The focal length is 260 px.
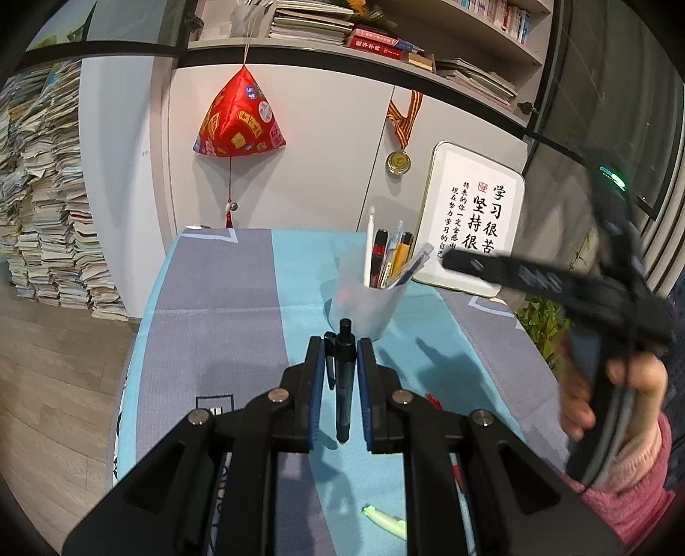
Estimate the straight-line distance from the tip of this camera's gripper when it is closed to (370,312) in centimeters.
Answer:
14.0

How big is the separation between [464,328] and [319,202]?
48.0 centimetres

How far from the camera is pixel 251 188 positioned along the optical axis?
59.8 centimetres

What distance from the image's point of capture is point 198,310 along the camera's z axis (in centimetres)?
28.8

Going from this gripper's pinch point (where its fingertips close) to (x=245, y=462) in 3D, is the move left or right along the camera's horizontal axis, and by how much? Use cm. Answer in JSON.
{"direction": "left", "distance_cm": 2.4}

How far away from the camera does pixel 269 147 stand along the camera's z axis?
50.3cm

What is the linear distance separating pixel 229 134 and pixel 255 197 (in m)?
0.26

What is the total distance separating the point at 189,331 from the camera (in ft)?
0.86

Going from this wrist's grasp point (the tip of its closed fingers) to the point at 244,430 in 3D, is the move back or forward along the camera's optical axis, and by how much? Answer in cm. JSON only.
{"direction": "back", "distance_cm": 7.0}

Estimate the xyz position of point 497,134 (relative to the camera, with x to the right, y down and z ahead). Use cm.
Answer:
(46.4, -43.6, 60.5)

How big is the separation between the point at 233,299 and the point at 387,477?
272 mm

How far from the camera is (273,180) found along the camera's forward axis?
23.55 inches

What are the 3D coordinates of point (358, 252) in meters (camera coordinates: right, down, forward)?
(0.017, -0.030, 0.292)

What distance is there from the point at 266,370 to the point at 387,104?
23.81 inches

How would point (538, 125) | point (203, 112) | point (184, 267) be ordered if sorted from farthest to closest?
point (538, 125)
point (203, 112)
point (184, 267)

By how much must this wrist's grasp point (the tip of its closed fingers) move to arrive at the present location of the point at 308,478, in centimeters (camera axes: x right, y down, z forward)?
(-3.1, 13.8, 4.7)

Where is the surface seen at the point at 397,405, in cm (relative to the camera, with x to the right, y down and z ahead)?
(1.7, 4.0, 7.4)

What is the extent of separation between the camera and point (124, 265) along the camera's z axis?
1.852ft

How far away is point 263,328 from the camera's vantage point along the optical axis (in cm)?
29.4

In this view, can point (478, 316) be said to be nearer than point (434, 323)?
No

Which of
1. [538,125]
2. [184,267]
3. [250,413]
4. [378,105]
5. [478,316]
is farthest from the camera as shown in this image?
[538,125]

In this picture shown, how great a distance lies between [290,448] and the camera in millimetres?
64

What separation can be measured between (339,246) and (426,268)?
0.15 metres

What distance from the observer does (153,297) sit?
0.925ft

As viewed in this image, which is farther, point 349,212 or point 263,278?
point 349,212

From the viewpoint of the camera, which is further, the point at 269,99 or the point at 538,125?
the point at 538,125

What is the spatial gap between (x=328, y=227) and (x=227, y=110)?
42.6 cm
